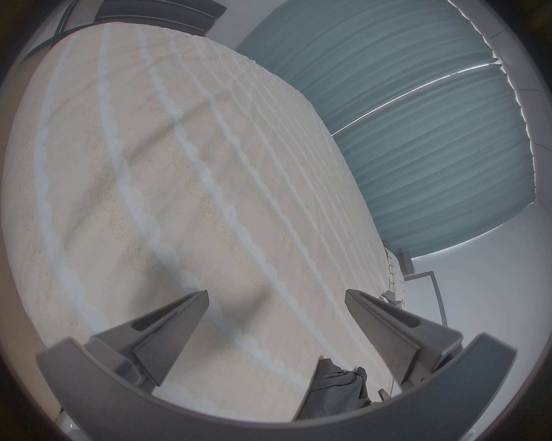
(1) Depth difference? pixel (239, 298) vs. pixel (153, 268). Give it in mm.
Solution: 43
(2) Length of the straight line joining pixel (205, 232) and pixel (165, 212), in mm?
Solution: 41
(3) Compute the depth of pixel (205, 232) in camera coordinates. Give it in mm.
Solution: 132
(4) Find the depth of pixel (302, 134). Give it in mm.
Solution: 444
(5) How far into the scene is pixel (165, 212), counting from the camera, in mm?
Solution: 110
